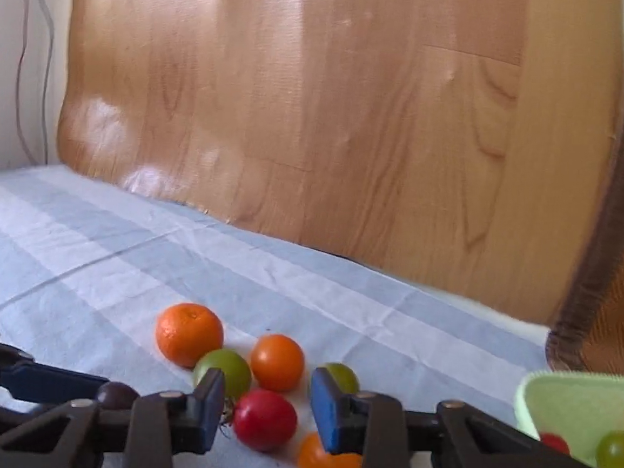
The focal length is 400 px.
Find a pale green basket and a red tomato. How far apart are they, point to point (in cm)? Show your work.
Pale green basket: at (573, 407), depth ≈ 16.4 cm
Red tomato: at (264, 416), depth ≈ 17.1 cm
Gap across the image ≈ 16.8 cm
Depth gap = 17.1 − 16.4 = 0.7 cm
Distance = √(gap across the image² + depth gap²) = √(16.8² + 0.7²) = 16.8 cm
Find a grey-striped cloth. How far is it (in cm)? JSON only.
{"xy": [57, 258], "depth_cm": 31.7}
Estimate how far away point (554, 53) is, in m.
0.224
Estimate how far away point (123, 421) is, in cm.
8.4
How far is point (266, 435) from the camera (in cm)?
17.0
